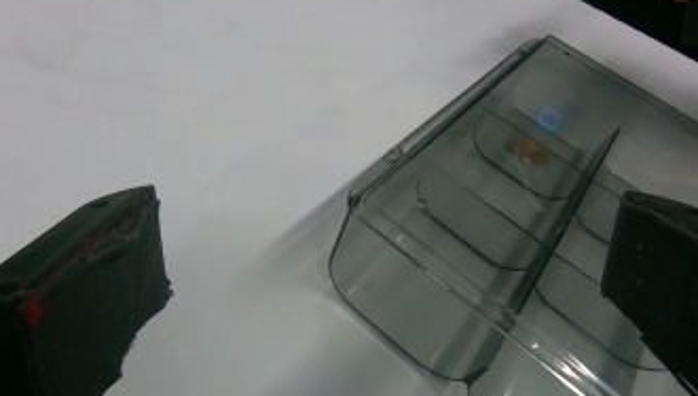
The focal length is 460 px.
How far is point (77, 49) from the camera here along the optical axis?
0.221 m

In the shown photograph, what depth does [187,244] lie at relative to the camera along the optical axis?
169 millimetres

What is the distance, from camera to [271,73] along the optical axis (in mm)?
248

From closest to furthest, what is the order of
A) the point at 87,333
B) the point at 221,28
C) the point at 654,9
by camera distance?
the point at 87,333, the point at 221,28, the point at 654,9

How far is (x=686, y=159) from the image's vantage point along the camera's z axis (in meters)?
0.241

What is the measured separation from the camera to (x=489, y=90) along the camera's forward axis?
8.14 inches

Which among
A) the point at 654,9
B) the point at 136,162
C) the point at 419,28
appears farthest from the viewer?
the point at 654,9

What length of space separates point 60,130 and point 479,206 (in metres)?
0.187

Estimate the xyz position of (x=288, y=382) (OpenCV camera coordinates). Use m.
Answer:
(-0.019, 0.059, 0.147)

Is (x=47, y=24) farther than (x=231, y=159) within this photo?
Yes

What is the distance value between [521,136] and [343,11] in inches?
5.73

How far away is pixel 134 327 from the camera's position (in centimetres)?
7.8

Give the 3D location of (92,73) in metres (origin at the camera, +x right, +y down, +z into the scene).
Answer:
(-0.122, -0.059, 0.213)

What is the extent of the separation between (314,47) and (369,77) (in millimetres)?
39

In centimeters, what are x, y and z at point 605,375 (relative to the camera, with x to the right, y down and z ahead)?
(9.8, 6.8, 17.6)

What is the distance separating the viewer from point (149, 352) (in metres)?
0.142

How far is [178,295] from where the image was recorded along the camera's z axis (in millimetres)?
156

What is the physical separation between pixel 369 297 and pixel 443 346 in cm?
3.1

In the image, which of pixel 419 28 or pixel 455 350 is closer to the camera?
pixel 455 350

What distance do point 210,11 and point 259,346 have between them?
207mm

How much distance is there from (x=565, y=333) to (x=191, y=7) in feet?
0.853

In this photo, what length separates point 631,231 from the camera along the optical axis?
3.34 inches

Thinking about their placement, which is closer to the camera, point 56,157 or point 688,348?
point 688,348
